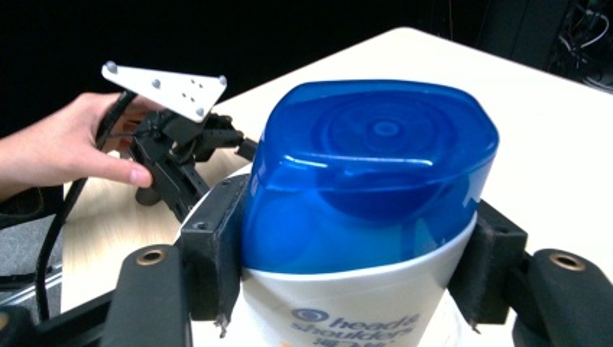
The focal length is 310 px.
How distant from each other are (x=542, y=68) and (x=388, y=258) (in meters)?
1.462

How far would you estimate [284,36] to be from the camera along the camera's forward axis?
1.025 metres

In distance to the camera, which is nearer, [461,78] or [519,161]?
[519,161]

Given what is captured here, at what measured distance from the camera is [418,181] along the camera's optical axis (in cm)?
5.8

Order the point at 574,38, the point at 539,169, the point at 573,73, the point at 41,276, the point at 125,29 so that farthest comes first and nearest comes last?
the point at 573,73, the point at 574,38, the point at 125,29, the point at 41,276, the point at 539,169

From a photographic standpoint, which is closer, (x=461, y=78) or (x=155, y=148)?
(x=155, y=148)

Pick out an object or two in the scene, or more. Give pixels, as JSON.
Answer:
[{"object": "blue cap", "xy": [369, 165]}]

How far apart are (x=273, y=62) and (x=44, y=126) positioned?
0.871 metres

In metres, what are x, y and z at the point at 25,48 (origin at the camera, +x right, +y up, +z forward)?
(-0.636, 0.287, 0.709)

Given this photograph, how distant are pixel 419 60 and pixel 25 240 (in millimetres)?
1543

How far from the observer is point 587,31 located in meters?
1.230

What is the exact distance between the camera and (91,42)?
0.768 meters

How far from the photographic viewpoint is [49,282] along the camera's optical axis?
1.046 metres

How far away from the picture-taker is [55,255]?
112.8 centimetres

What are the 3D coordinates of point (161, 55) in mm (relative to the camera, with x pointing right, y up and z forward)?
(-400, 330, 867)

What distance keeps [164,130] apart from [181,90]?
1.56 inches

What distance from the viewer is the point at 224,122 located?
33.0cm

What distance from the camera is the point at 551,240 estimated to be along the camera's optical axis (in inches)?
9.78
